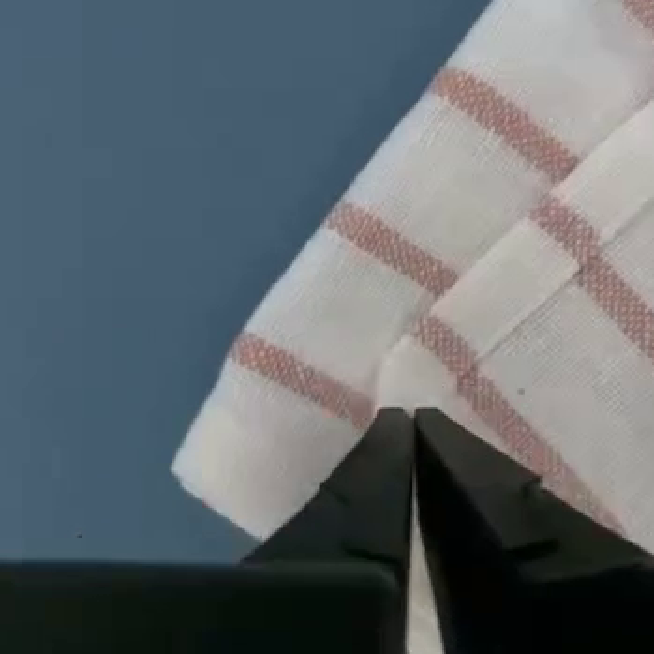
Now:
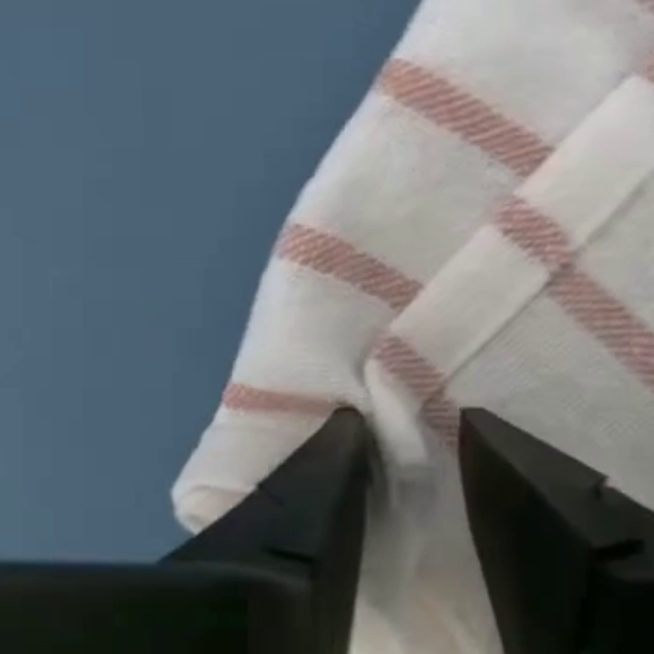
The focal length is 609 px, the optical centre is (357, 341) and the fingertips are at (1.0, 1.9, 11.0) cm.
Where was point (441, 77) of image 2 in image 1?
[491, 88]
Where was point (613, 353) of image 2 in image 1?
[629, 337]
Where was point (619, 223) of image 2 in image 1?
[639, 224]
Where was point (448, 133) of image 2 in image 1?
[492, 136]
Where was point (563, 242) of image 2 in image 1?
[591, 237]
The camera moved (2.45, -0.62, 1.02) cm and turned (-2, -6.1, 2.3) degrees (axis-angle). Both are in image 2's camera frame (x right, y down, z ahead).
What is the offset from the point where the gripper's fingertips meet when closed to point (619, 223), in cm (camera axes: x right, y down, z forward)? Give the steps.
In image 1: (639, 224)
Lens distortion: small
Corrected for the turn = (639, 224) rotated by (2, 6.1, -2.3) degrees = (719, 181)
Shift in x = 719 - 619 = 100 px
Pixels from centre = 719 - 357 = 362 px
Depth = (focal length * move right - pixels from centre * move ahead) / shift = (609 * 2.45 - 362 * 1.02) / 100 = (1492.05 - 369.24) / 100 = 1122.81 / 100 = 11.2 cm
Right of the camera = (x - centre x) * depth / focal length = (619 - 357) * 11.2 / 609 = 4.8 cm
Down from the camera = (y - centre y) * depth / focal length = (223 - 341) * 11.2 / 609 = -2.2 cm
From the fingertips = (right, down, depth) - fingertips = (4.8, -2.2, 11.2) - (1.0, 1.9, 11.0) = (3.8, -4.1, 0.2) cm
Would the fingertips close on that exact spot? no
